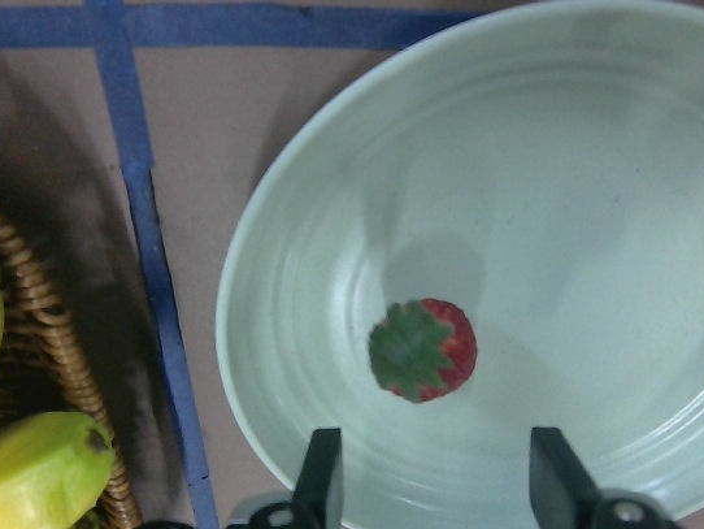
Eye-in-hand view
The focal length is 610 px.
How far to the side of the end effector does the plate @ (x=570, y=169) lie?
3.7 cm to the right or so.
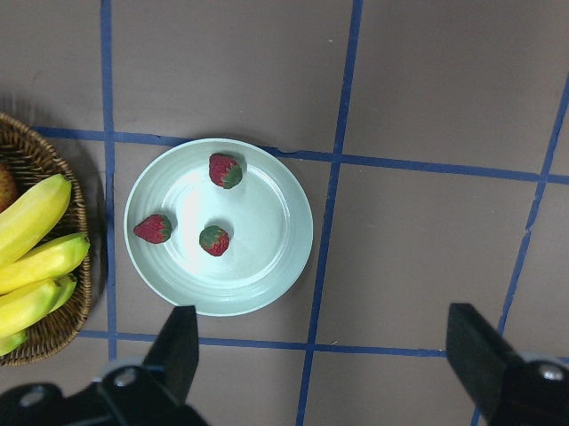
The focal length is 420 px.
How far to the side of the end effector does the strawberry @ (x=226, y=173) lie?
8.2 cm to the left or so.
